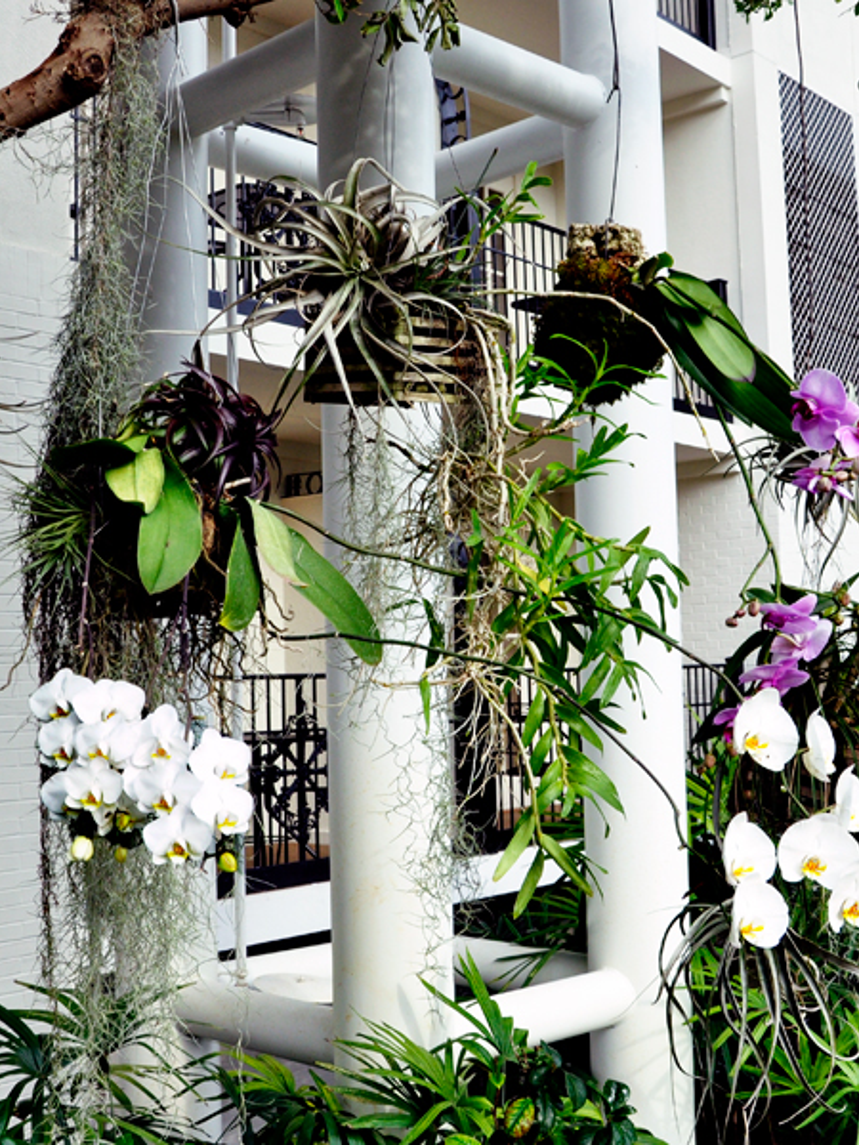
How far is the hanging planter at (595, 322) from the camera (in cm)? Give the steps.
Opposite edges: (602, 224), (600, 404)
Actual span ≈ 23.6 cm
Span in pixels = √((602 − 600)² + (404 − 224)²) = 180 px
Focal length ≈ 1290 px
Depth = focal length × actual span ÷ span in pixels = 1290 × 23.6 ÷ 180 = 169.1 cm
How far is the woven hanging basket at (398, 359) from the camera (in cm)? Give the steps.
Opposite edges: (306, 355), (481, 355)
Actual span ≈ 19.3 cm
Span in pixels = 481 − 306 = 175 px
Depth = focal length × actual span ÷ span in pixels = 1290 × 19.3 ÷ 175 = 142.3 cm
